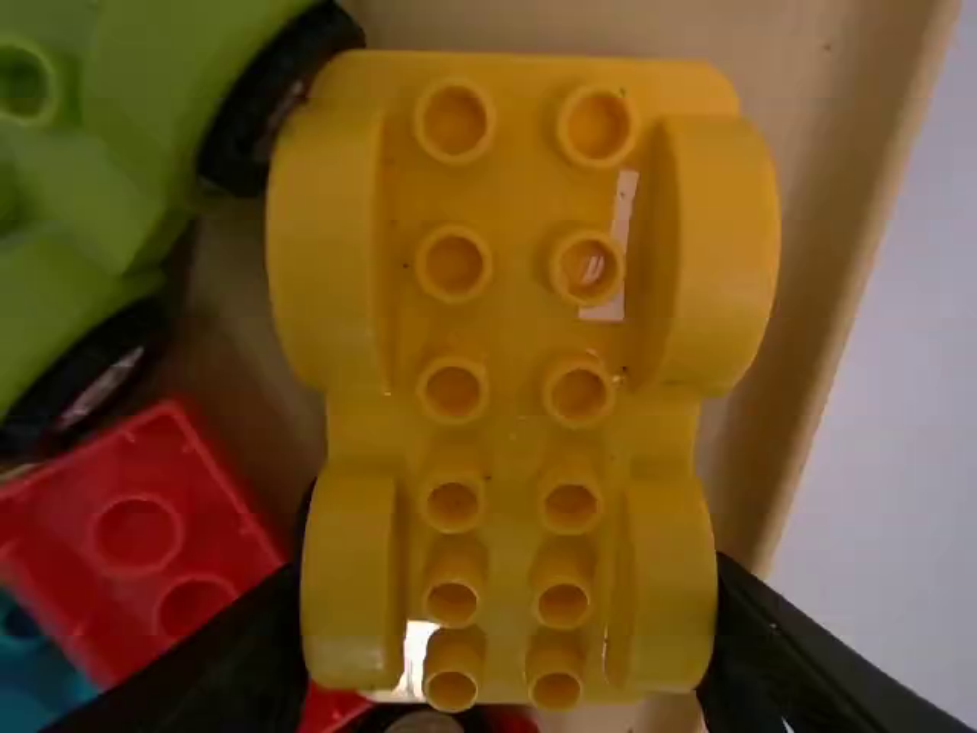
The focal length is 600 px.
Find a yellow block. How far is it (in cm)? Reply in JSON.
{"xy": [510, 495], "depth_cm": 8.3}
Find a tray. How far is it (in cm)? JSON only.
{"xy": [832, 77], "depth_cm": 8.7}
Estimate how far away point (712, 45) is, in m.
0.086
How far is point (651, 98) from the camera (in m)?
0.071
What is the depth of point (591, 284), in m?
0.073
